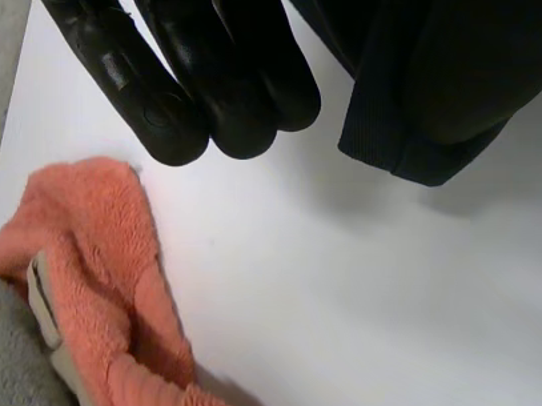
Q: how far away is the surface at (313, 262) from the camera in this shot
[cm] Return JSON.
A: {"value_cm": 20.4}
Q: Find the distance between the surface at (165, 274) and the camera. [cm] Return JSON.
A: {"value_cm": 26.3}
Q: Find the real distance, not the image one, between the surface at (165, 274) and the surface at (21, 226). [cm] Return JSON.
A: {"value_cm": 14.5}
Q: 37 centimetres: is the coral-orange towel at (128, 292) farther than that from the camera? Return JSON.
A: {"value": false}
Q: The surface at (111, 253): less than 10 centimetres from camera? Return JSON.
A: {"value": false}
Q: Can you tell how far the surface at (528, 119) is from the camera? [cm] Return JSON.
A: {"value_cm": 14.6}
